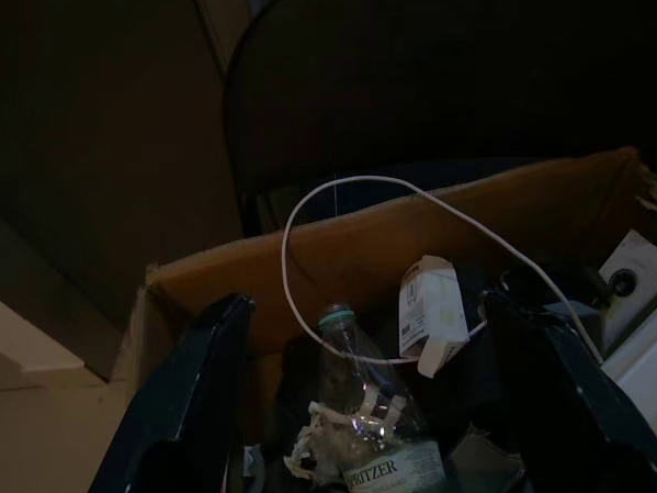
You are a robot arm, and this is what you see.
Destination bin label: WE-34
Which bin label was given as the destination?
WE-34
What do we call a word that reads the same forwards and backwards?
A palindrome
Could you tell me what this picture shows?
It is a dim view into an open cardboard box holding a clear plastic bottle, a small white carton and other odds and ends, with a thin white cord looping over them and dark gripper fingers on either side.
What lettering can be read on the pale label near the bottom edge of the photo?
The label shows the letters PRITZER in dark capitals.
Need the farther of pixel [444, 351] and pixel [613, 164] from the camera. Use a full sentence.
For pixel [444, 351] versus pixel [613, 164], the deeper object is pixel [613, 164].
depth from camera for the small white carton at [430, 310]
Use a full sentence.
The distance from the camera to the small white carton at [430, 310] comes out to 353 millimetres.
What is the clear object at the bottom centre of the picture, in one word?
Bottle
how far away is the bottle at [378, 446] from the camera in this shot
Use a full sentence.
The range from the camera to the bottle at [378, 446] is 321 millimetres.
